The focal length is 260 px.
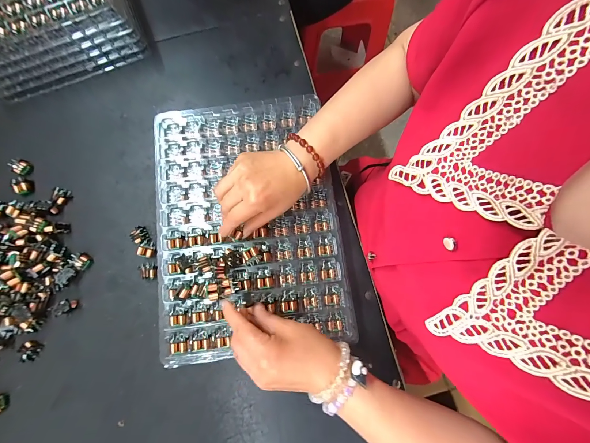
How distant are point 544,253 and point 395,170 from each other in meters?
0.116

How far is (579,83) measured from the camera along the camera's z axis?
0.455 ft

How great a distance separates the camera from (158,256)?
1.111ft

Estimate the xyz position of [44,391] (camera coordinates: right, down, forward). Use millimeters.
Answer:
(-325, 220, 336)

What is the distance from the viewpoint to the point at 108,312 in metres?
0.352

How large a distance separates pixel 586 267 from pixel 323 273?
23.9 centimetres

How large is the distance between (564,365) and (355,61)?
4.564 feet

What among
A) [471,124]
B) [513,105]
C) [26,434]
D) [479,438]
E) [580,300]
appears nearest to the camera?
[580,300]

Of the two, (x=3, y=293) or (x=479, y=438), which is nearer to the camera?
(x=479, y=438)

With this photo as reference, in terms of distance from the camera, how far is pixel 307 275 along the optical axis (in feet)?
1.118

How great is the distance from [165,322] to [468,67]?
1.316ft

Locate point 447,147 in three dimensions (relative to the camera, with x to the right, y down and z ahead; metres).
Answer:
(0.116, -0.057, 0.197)

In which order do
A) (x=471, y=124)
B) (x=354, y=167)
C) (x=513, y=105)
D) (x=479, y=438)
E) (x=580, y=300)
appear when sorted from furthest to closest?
1. (x=354, y=167)
2. (x=479, y=438)
3. (x=471, y=124)
4. (x=513, y=105)
5. (x=580, y=300)

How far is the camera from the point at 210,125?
380mm

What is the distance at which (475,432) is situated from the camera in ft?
0.747

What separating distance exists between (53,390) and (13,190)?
281mm

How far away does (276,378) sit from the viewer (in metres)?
0.230

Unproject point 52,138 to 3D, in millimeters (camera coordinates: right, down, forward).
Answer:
(-378, -130, 402)

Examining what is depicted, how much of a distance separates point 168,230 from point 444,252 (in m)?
0.318

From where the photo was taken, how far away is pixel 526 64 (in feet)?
0.501

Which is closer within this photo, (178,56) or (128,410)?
(128,410)

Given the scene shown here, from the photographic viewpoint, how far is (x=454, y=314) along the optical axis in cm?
19.0
